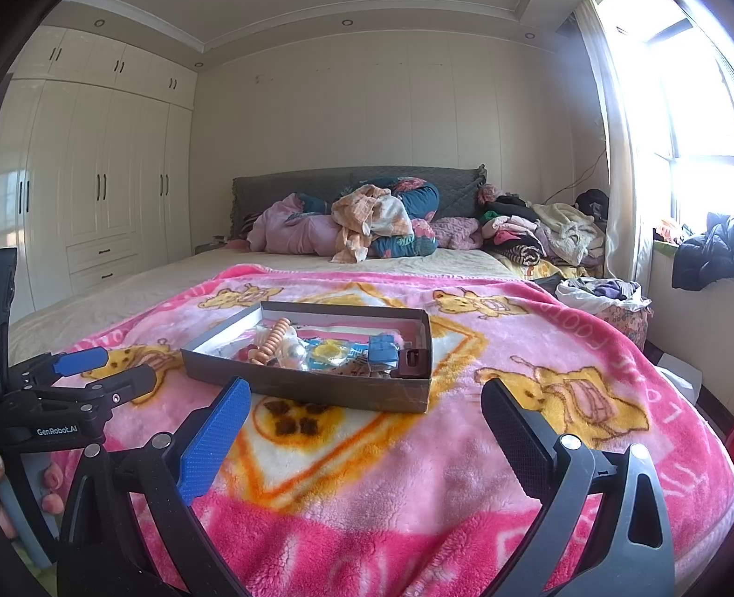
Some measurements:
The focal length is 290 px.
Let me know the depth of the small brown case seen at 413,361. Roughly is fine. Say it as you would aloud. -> thirty-three centimetres
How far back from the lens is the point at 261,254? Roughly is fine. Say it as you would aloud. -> one hundred sixty centimetres
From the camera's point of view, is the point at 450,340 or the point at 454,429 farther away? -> the point at 450,340
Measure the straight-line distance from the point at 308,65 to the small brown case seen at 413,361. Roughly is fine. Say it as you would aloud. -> two hundred ninety-five centimetres
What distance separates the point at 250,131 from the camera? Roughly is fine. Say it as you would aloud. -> two hundred thirty centimetres
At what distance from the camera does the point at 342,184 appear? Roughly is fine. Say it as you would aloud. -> two hundred sixteen centimetres
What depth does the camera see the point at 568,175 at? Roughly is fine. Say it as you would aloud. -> one hundred ninety-seven centimetres
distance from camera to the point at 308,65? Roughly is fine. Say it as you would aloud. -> two hundred five centimetres
